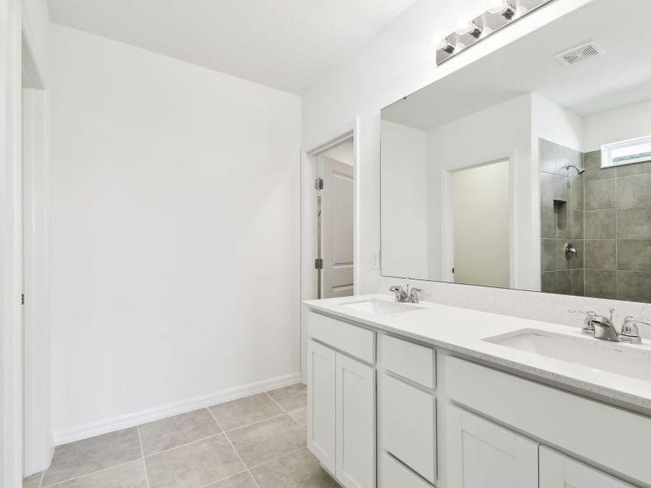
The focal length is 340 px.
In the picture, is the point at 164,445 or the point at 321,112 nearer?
the point at 164,445

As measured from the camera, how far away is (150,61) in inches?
97.9

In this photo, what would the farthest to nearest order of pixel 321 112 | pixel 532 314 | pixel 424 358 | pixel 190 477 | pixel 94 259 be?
pixel 321 112
pixel 94 259
pixel 190 477
pixel 532 314
pixel 424 358

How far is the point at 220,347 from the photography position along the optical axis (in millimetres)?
2721

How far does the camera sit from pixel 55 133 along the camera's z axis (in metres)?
2.21

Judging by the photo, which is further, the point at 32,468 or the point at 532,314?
the point at 32,468

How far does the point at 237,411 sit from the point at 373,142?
85.5 inches

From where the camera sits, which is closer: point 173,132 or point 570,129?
point 570,129

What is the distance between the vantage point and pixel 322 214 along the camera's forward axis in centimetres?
309

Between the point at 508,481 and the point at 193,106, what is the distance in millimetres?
2860

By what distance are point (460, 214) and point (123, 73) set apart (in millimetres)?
2414

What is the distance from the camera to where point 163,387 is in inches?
98.5

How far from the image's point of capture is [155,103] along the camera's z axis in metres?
2.51

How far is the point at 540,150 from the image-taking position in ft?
4.39

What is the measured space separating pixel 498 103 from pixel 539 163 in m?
0.36

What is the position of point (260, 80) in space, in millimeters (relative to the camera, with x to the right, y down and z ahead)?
(-531, -1371, 2865)

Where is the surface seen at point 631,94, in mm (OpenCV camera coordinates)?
(1043, -509, 1095)

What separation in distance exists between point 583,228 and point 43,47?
2.85 meters

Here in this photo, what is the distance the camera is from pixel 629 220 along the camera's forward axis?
109 centimetres

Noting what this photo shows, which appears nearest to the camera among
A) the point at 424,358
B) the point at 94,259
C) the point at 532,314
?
the point at 424,358

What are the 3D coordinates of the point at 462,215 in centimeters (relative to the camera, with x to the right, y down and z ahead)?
(72, -15, 172)

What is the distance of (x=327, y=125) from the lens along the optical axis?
8.99ft

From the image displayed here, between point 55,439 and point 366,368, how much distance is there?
2.09 meters
